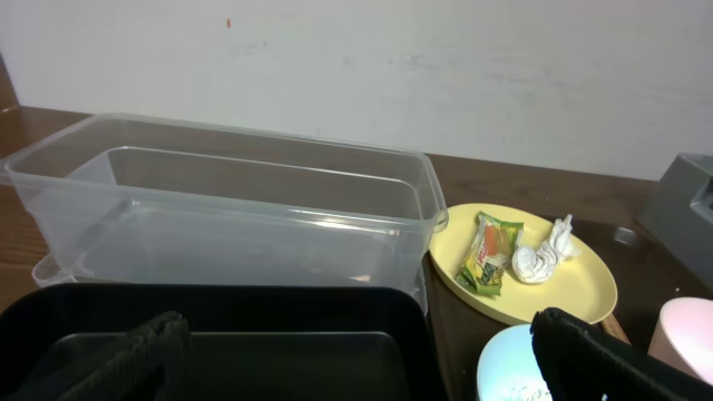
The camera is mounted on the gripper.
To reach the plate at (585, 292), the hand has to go right.
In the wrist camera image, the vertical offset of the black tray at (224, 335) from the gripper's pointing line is 13.8 cm down.
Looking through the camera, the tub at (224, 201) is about 24.4 cm away.
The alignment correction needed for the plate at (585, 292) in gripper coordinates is 22.1 cm right and 16.2 cm down.
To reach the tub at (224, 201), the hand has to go left.
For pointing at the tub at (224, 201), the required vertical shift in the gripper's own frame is down.
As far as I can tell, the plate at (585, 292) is 35.0 cm from the camera.
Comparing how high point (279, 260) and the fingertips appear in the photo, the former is higher.
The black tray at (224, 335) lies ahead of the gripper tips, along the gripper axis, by 12.8 cm.
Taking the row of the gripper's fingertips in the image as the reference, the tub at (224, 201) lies above it.
